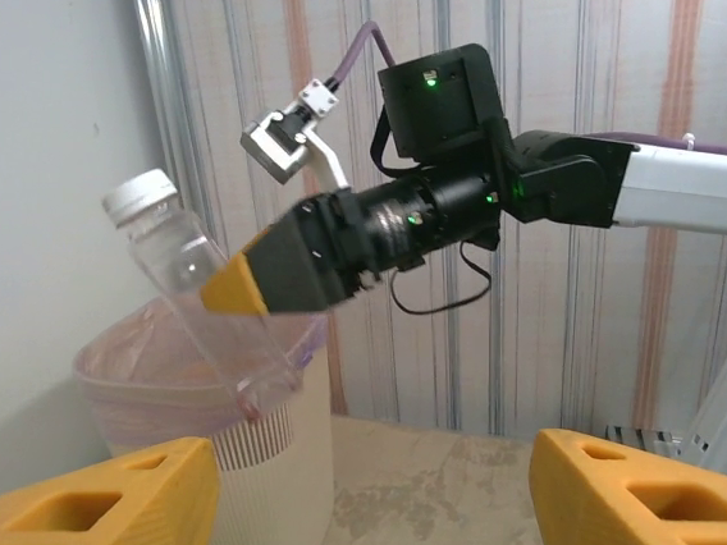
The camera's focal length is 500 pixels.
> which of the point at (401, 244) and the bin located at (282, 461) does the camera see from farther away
the bin located at (282, 461)
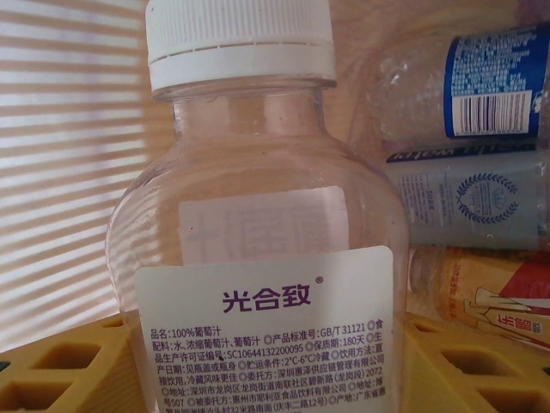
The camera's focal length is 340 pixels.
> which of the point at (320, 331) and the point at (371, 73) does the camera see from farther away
the point at (371, 73)
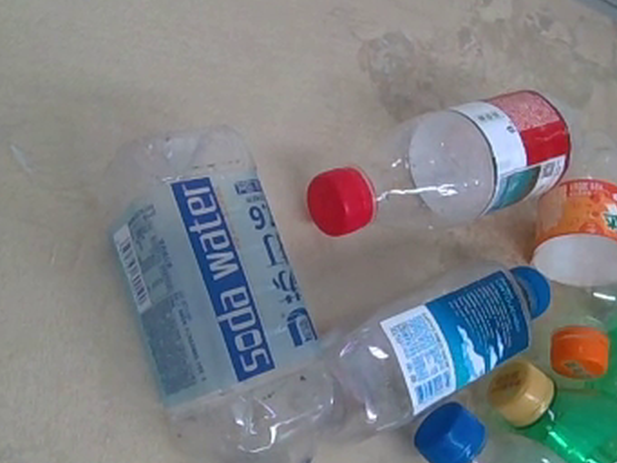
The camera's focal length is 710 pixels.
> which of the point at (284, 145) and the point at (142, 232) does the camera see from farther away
the point at (284, 145)
